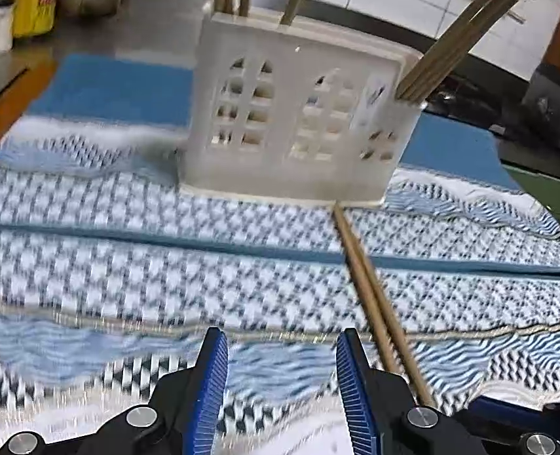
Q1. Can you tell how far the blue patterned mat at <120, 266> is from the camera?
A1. About 0.245m

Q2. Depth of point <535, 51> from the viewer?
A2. About 1.225m

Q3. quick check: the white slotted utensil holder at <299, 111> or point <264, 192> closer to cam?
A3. The white slotted utensil holder at <299, 111>

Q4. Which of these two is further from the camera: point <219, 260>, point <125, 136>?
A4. Point <125, 136>

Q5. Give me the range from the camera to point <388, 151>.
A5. About 0.341m

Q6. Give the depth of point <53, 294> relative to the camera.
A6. About 0.213m

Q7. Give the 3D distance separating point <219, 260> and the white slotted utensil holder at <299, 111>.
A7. About 0.122m

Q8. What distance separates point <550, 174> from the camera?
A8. About 0.914m

